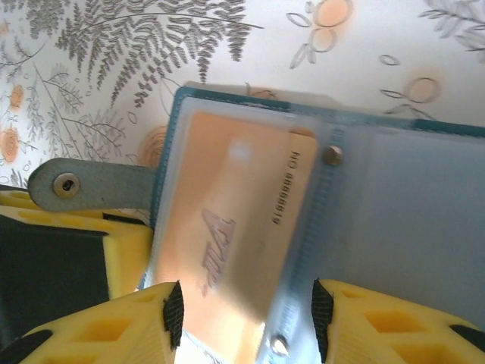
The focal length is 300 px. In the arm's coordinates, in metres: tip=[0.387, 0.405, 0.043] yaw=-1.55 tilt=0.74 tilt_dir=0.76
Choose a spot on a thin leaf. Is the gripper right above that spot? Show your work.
Thin leaf: at (295, 18)
Spot straight below the gripper: (264, 286)
Offset right in the picture: about 0.011 m
Offset up in the picture: about 0.100 m
Picture right, in the arm's axes = (cos(yaw), sin(yaw)) = (cos(-1.55), sin(-1.55)) = (0.021, -1.000)
Picture up, in the arm's axes = (-sin(yaw), cos(yaw)) = (1.000, 0.021)
Move = offset right * picture right + offset up * picture up = 0.011 * (0.021, -1.000) + 0.100 * (1.000, 0.021) = (0.100, -0.009) m
New position = tip + move = (0.387, 0.405) + (0.100, -0.009) = (0.487, 0.396) m
Length of the move = sqrt(0.100^2 + (-0.009)^2) = 0.100 m
Lined up (within 0.02 m)? 0.100 >= 0.02, so no
